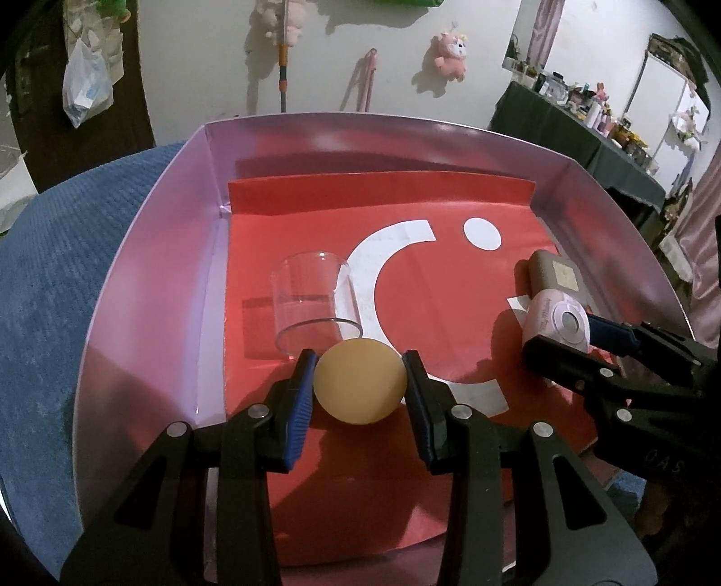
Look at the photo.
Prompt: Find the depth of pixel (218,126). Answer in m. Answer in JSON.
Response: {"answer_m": 0.132}

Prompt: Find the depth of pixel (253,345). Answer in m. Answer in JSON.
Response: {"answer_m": 0.127}

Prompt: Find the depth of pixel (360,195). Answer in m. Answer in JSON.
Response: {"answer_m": 0.185}

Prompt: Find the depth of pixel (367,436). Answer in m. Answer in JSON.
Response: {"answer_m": 0.109}

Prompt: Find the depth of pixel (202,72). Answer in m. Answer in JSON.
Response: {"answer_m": 0.798}

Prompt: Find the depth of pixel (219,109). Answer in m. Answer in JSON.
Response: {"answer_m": 0.978}

